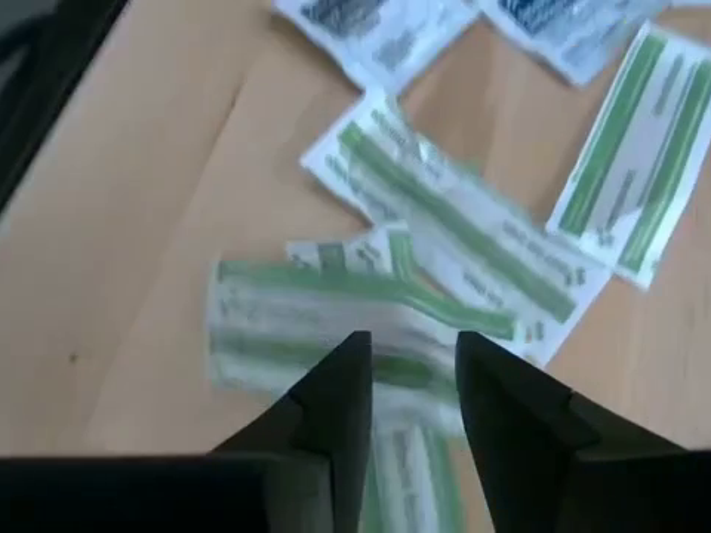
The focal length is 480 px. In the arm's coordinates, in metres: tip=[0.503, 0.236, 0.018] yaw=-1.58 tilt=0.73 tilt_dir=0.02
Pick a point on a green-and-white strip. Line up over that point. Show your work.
Green-and-white strip: at (322, 320)
Going straight down, the gripper lands at: (416, 360)
Offset right in the picture ≈ -0.025 m
Offset up in the picture ≈ 0.010 m
Picture right, in the arm's axes = (cos(yaw), sin(yaw)) = (cos(-1.58), sin(-1.58)) = (-0.009, -1.000)
Picture up, in the arm's axes = (-sin(yaw), cos(yaw)) = (1.000, -0.009)
Move = offset right * picture right + offset up * picture up = -0.025 * (-0.009, -1.000) + 0.010 * (1.000, -0.009) = (0.010, 0.025) m
Goal = tip + move = (0.503, 0.236) + (0.010, 0.025) = (0.513, 0.261) m
Distance to move = sqrt(0.010^2 + 0.025^2) = 0.027 m
Lined up before moving (within 0.02 m)? 0.027 >= 0.02, so no
